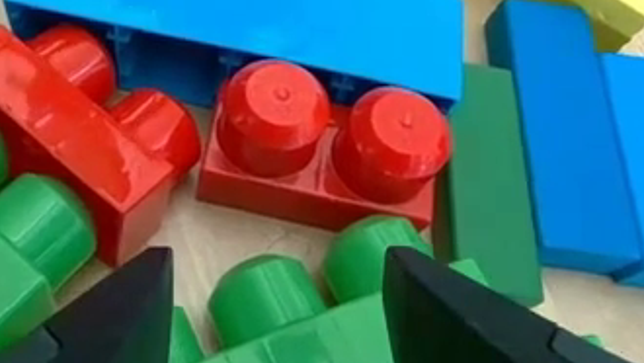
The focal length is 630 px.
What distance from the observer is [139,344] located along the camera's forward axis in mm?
77

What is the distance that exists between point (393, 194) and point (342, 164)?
15 millimetres

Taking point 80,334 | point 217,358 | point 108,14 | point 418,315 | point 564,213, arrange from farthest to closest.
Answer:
point 564,213 > point 108,14 > point 217,358 > point 418,315 > point 80,334

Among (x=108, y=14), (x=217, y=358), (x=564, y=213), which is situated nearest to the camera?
(x=217, y=358)

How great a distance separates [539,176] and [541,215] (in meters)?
0.01

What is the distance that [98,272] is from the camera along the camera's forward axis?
0.16m

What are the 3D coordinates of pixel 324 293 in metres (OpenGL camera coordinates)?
(0.000, -0.030, -0.175)

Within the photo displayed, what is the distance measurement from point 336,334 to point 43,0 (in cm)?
11.3

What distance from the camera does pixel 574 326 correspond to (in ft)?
0.63

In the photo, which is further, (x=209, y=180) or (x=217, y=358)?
(x=209, y=180)

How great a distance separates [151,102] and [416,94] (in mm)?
68

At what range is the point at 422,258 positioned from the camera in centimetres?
10.4

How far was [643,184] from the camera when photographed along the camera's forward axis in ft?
0.66

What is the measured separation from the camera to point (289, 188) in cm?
16.7

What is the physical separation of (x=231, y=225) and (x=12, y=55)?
0.242ft

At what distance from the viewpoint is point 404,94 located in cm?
16.7

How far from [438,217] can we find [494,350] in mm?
113

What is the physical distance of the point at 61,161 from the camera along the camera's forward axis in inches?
5.52

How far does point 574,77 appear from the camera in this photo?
0.21 meters

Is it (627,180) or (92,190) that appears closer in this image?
(92,190)

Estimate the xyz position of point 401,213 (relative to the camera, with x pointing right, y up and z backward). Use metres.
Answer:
(0.020, -0.008, -0.172)

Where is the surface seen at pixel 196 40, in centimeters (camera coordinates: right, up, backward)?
(-3.4, 3.8, -16.6)
